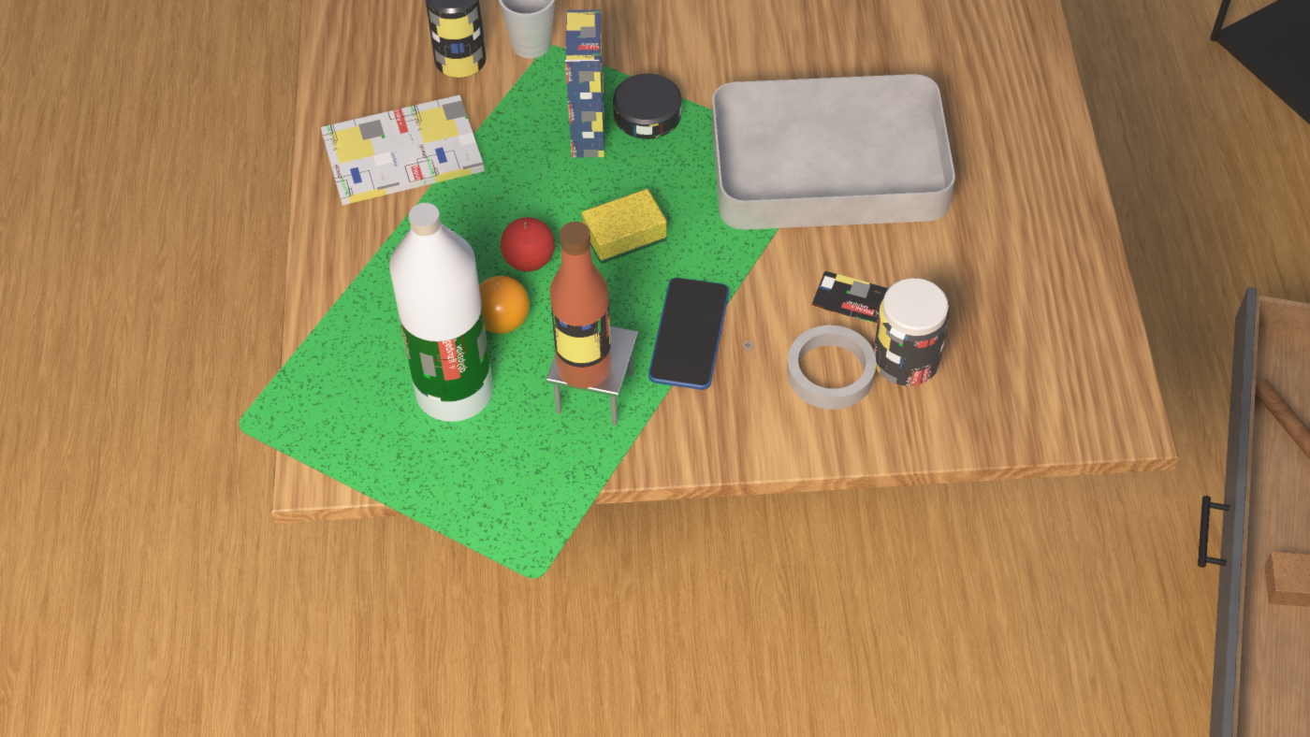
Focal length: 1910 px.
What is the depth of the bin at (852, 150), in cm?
233.3
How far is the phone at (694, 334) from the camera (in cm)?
219.2
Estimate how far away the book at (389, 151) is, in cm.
231.8
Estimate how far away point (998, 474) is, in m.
2.104
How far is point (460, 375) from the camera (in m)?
2.062
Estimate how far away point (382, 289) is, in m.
2.236
